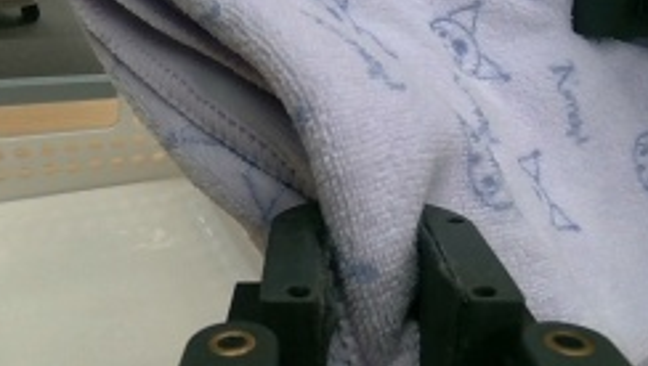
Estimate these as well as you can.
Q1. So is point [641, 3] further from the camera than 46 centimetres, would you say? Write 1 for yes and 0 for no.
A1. 0

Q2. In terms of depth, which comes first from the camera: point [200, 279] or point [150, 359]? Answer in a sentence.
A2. Of point [200, 279] and point [150, 359], the camera is closer to point [150, 359].

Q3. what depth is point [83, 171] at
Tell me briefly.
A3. The depth of point [83, 171] is 38.8 centimetres.

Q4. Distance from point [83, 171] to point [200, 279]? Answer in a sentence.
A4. The vector from point [200, 279] to point [83, 171] has a length of 11.4 centimetres.

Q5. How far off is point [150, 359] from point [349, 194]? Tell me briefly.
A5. The straight-line distance between point [349, 194] and point [150, 359] is 25.4 centimetres.

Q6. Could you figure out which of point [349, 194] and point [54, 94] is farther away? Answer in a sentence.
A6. Of point [349, 194] and point [54, 94], the one sitting further away is point [54, 94].

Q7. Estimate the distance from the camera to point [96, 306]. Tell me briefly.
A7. Point [96, 306] has a depth from the camera of 32.4 centimetres.

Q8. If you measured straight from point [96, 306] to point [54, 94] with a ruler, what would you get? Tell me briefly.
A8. The distance of point [96, 306] from point [54, 94] is about 13.4 centimetres.

